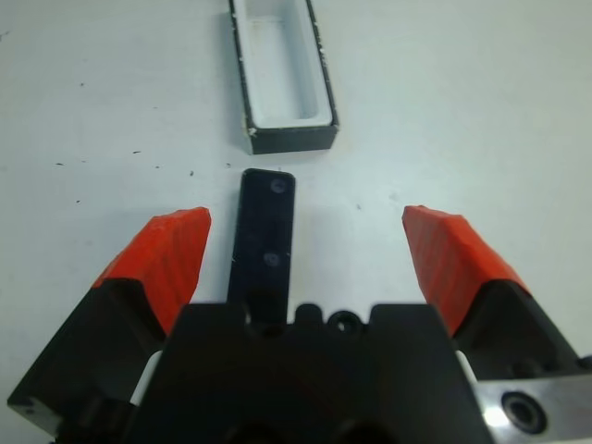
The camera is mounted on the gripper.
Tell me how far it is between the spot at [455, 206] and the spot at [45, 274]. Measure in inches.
8.8 inches
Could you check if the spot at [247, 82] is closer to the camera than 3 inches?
no
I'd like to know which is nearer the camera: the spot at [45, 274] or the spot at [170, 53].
the spot at [45, 274]
